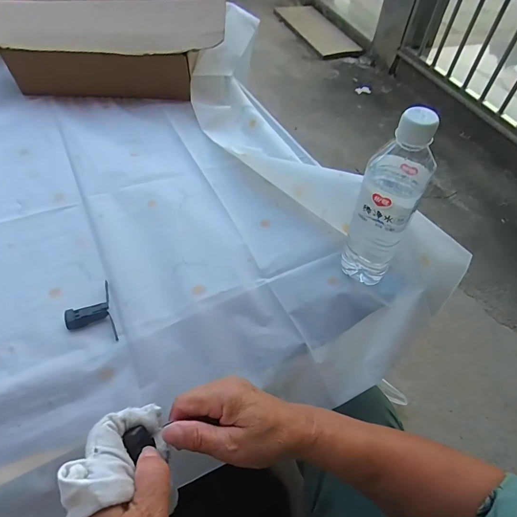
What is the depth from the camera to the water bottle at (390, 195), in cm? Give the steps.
Opposite edges: (431, 108), (349, 276)
Actual span across the view ≈ 20.8 cm
Span in the image = √((431 - 349)² + (276 - 108)²) = 187 px
Focal length ≈ 350 px
Distance from the camera = focal length · actual span / span in the image = 350 · 20.8 / 187 = 38.9 cm
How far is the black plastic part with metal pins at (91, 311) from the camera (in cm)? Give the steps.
Opposite edges: (106, 280), (67, 329)
Actual span across the view ≈ 7.3 cm
Span in the image = √((106 - 67)² + (329 - 280)²) = 63 px
Distance from the camera = focal length · actual span / span in the image = 350 · 7.3 / 63 = 40.6 cm
